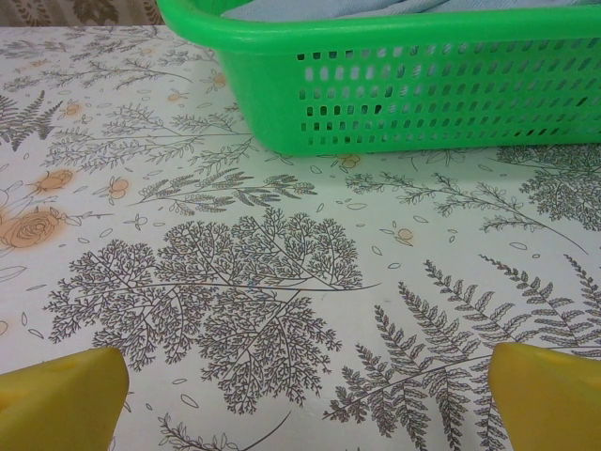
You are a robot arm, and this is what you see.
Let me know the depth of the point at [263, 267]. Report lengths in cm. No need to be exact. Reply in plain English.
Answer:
Relative to the camera, the point at [263, 267] sits at a depth of 19 cm.
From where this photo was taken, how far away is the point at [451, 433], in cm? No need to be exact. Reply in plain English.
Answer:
The point at [451, 433] is at a depth of 14 cm.
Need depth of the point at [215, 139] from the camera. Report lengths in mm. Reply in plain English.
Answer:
From the lens, the point at [215, 139] is about 254 mm away.
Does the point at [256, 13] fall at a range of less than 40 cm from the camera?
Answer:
Yes
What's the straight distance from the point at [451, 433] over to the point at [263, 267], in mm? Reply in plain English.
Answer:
In the real scene, the point at [451, 433] and the point at [263, 267] are separated by 108 mm, point to point.
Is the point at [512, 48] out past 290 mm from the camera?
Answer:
No
